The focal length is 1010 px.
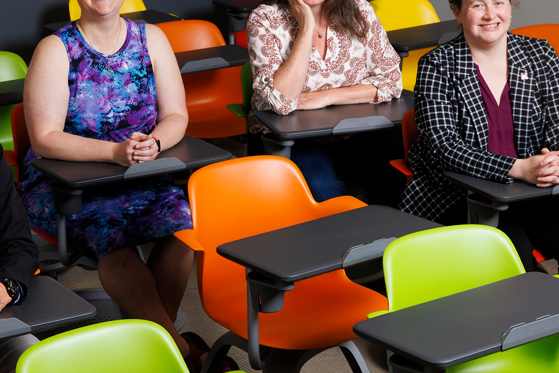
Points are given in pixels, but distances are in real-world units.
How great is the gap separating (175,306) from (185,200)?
371 mm

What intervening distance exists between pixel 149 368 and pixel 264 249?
581 mm

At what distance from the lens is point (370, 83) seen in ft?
13.2

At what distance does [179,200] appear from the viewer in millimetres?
3505

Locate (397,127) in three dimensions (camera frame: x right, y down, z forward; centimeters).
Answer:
(50, -25, 436)

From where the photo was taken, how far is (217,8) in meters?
6.67

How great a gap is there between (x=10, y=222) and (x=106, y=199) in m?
0.84

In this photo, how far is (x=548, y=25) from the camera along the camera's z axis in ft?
16.0

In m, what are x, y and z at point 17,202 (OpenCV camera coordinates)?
(-0.69, 0.04, 2.62)

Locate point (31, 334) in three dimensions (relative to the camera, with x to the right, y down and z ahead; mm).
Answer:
(-617, 367, 2503)

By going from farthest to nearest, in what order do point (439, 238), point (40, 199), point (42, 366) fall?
point (40, 199) > point (439, 238) > point (42, 366)

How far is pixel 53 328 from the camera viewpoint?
2312 millimetres

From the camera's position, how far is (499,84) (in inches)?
139

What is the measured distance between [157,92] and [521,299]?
5.58ft

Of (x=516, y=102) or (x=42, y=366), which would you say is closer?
(x=42, y=366)

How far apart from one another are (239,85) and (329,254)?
106 inches

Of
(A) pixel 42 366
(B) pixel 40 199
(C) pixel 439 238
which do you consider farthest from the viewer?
(B) pixel 40 199

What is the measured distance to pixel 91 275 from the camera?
4.44 m

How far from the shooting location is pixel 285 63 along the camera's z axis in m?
3.91

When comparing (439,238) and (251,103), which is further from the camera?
(251,103)

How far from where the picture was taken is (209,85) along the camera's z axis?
508cm

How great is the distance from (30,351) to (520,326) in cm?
103

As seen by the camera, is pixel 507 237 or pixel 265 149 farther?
pixel 265 149
